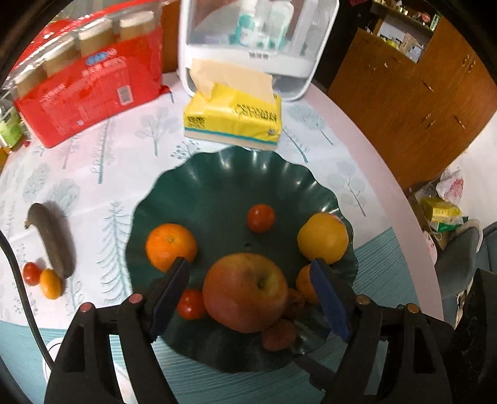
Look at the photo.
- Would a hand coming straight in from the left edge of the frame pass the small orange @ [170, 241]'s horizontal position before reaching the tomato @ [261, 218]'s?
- yes
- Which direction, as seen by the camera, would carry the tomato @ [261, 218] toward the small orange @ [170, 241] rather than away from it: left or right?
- left
